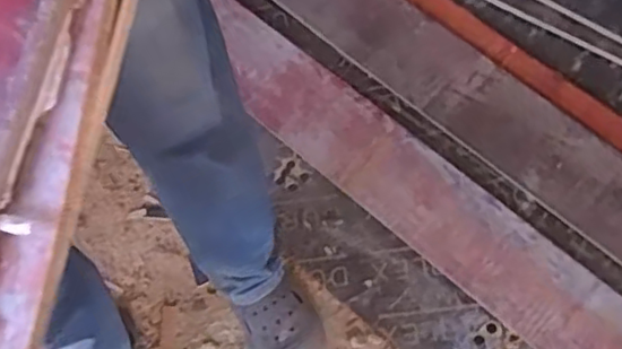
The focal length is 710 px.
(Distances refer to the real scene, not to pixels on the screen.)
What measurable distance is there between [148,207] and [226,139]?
1.678 feet

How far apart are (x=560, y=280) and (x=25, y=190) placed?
0.930 m

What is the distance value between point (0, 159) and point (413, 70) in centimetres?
98.6

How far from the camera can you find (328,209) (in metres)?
1.277

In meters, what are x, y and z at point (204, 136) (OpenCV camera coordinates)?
(-0.124, -0.044, 0.837)

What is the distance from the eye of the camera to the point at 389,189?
4.097 ft

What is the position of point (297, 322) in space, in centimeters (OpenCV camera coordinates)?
(-2.1, 24.2, 115.0)

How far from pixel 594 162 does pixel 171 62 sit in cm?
79.3

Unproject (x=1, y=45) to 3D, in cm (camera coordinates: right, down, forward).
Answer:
(-18.7, -7.8, 44.1)

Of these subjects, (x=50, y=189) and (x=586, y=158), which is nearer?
(x=50, y=189)

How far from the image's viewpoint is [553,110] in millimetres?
1261

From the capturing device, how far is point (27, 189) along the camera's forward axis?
463 mm

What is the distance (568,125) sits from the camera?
124.8 cm

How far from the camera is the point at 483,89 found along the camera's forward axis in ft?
4.260

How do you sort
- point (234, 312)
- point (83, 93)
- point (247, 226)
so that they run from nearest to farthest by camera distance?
point (83, 93), point (247, 226), point (234, 312)

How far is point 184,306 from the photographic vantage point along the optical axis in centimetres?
124.5

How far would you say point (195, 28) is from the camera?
752 mm

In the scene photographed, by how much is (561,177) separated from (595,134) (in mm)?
102

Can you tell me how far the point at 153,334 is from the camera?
1.224 m

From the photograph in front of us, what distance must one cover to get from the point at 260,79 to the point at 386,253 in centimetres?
41.0

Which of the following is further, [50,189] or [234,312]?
[234,312]

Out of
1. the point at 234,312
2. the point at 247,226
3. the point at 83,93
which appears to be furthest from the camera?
the point at 234,312

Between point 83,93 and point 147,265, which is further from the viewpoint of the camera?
point 147,265
